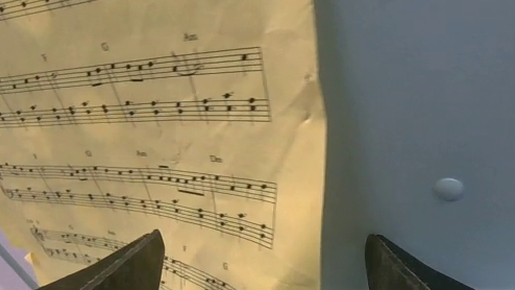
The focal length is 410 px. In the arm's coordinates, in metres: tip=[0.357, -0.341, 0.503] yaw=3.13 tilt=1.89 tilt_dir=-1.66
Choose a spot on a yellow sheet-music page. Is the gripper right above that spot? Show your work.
Yellow sheet-music page: at (135, 94)
Going straight down, the gripper lands at: (264, 242)
Gap right in the image ≈ -0.031 m
Gap up in the image ≈ 0.022 m
Image right, in the arm's axes = (cos(yaw), sin(yaw)) = (cos(3.13), sin(3.13)) = (-1.000, 0.012)
Image up, in the arm's axes = (-sin(yaw), cos(yaw)) = (-0.012, -1.000)
Move = gap right × image right + gap up × image up = -0.031 × (-1.000, 0.012) + 0.022 × (-0.012, -1.000) = (0.031, -0.022) m
New position = tip + move = (0.357, -0.341) + (0.031, -0.022) = (0.388, -0.363) m
Length of the move = √(0.031² + (-0.022)²) = 0.038 m
Lined up (within 0.02 m)? 0.038 ≥ 0.02, so no
